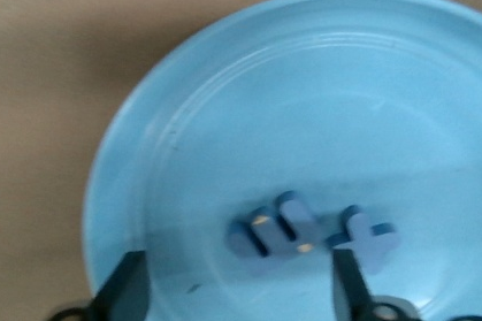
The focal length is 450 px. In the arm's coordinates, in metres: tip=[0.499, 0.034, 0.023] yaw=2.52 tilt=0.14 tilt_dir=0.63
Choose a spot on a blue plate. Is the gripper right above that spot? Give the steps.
Blue plate: pixel (395, 104)
Where the gripper would land: (243, 239)
Gap right in the picture ≈ 0.059 m
Gap up in the picture ≈ 0.056 m
Picture right, in the arm's axes = (cos(yaw), sin(yaw)) = (cos(2.52), sin(2.52)) = (-0.813, 0.582)
Picture up, in the arm's axes = (-sin(yaw), cos(yaw)) = (-0.582, -0.813)
Move = gap right × picture right + gap up × picture up = 0.059 × (-0.813, 0.582) + 0.056 × (-0.582, -0.813) = (-0.081, -0.011) m
New position = tip + move = (0.499, 0.034) + (-0.081, -0.011) = (0.418, 0.023) m
Length of the move = √((-0.081)² + (-0.011)²) = 0.082 m
Lined up (within 0.02 m)? 0.082 ≥ 0.02, so no
